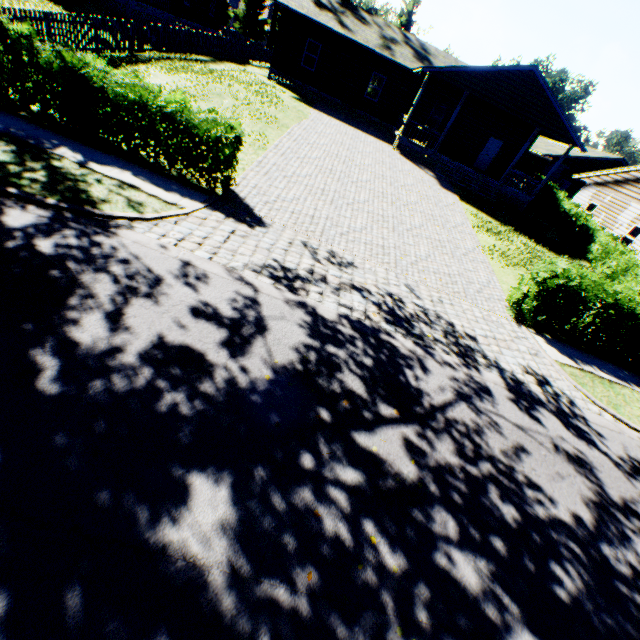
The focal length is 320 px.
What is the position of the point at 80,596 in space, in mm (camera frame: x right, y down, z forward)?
(-1918, 2214, 2562)

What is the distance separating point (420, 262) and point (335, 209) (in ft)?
11.5

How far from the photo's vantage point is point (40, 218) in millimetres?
5668

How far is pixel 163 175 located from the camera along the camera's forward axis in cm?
856

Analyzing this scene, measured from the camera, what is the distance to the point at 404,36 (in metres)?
24.4

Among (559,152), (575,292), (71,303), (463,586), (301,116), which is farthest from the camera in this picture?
(559,152)

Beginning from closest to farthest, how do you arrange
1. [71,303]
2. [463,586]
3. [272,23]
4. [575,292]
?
[463,586]
[71,303]
[575,292]
[272,23]

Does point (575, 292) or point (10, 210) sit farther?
point (575, 292)

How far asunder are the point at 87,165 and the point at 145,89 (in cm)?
235

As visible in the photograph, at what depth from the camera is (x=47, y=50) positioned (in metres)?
7.52

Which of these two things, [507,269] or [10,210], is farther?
[507,269]

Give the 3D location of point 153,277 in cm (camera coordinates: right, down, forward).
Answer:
(-292, -74, 561)

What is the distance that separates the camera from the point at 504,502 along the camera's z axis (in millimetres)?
4785

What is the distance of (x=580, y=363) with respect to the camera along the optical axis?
9.46m

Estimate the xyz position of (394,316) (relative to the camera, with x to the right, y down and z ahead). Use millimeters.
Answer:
(1763, -83, 7574)

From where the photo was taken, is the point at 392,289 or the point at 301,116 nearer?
the point at 392,289

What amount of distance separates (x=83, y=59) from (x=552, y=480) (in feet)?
45.4

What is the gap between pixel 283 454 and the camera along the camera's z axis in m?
4.07

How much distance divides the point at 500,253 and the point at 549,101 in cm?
1218

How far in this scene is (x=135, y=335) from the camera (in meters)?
4.58

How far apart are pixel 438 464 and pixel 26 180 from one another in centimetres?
904

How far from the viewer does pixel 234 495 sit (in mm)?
3516

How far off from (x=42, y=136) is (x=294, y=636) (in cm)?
1088
